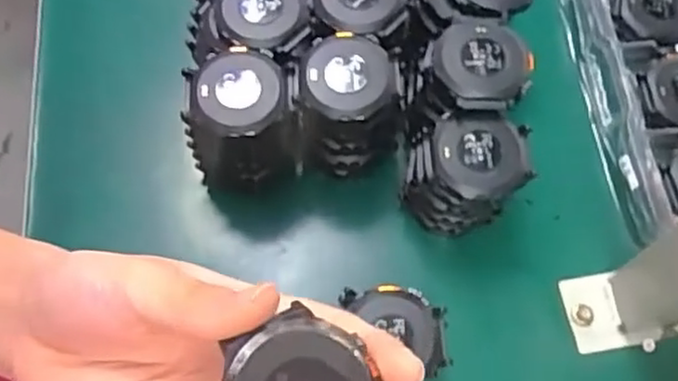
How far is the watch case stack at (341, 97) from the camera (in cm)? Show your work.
Opposite edges: (347, 36), (347, 175)
Actual span ≈ 7.4 cm
Span in the image = 175 - 36 = 139 px
Focal length ≈ 710 px
Depth = focal length × actual span / span in the image = 710 × 7.4 / 139 = 37.8 cm
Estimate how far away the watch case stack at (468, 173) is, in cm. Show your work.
Opposite edges: (404, 176), (534, 175)
Actual span ≈ 6.9 cm
Span in the image = √((534 - 404)² + (176 - 175)²) = 130 px
Depth = focal length × actual span / span in the image = 710 × 6.9 / 130 = 37.7 cm
